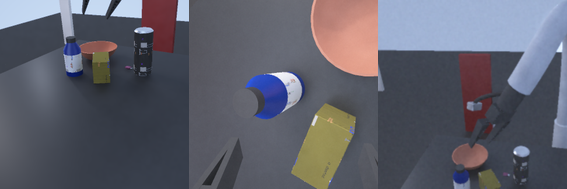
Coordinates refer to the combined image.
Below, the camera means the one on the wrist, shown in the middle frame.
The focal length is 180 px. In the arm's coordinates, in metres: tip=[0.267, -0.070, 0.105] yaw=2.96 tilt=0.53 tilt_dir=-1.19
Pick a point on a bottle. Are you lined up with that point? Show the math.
Bottle: at (269, 95)
Spot straight below the gripper: (337, 97)
Offset right in the image ≈ -0.060 m
Offset up in the image ≈ 0.013 m
Image right, in the arm's axes = (cos(yaw), sin(yaw)) = (cos(2.96), sin(2.96)) = (-0.984, 0.181)
Image up, in the arm's axes = (-sin(yaw), cos(yaw)) = (-0.181, -0.984)
Move = offset right × image right + offset up × image up = -0.060 × (-0.984, 0.181) + 0.013 × (-0.181, -0.984) = (0.057, -0.024) m
Target = tip + move = (0.267, -0.070) + (0.057, -0.024) = (0.324, -0.094) m
Length of the move = √(0.057² + (-0.024)²) = 0.062 m
Lined up (within 0.02 m)? 0.062 ≥ 0.02, so no
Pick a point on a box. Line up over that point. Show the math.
Box: at (324, 146)
Spot straight below the gripper: (337, 97)
Offset right in the image ≈ -0.003 m
Offset up in the image ≈ -0.047 m
Image right, in the arm's axes = (cos(yaw), sin(yaw)) = (cos(2.96), sin(2.96)) = (-0.984, 0.181)
Image up, in the arm's axes = (-sin(yaw), cos(yaw)) = (-0.181, -0.984)
Move = offset right × image right + offset up × image up = -0.003 × (-0.984, 0.181) + (-0.047) × (-0.181, -0.984) = (0.011, 0.046) m
Target = tip + move = (0.267, -0.070) + (0.011, 0.046) = (0.278, -0.024) m
Length of the move = √(0.011² + 0.046²) = 0.047 m
Lined up to begin with (within 0.02 m)? 0.047 ≥ 0.02, so no
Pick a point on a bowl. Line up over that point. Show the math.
Bowl: at (376, 20)
Spot straight below the gripper: (337, 97)
Offset right in the image ≈ 0.044 m
Offset up in the image ≈ 0.108 m
Image right, in the arm's axes = (cos(yaw), sin(yaw)) = (cos(2.96), sin(2.96)) = (-0.984, 0.181)
Image up, in the arm's axes = (-sin(yaw), cos(yaw)) = (-0.181, -0.984)
Move = offset right × image right + offset up × image up = 0.044 × (-0.984, 0.181) + 0.108 × (-0.181, -0.984) = (-0.063, -0.098) m
Target = tip + move = (0.267, -0.070) + (-0.063, -0.098) = (0.204, -0.168) m
Length of the move = √((-0.063)² + (-0.098)²) = 0.117 m
Lined up to begin with (within 0.02 m)? 0.117 ≥ 0.02, so no
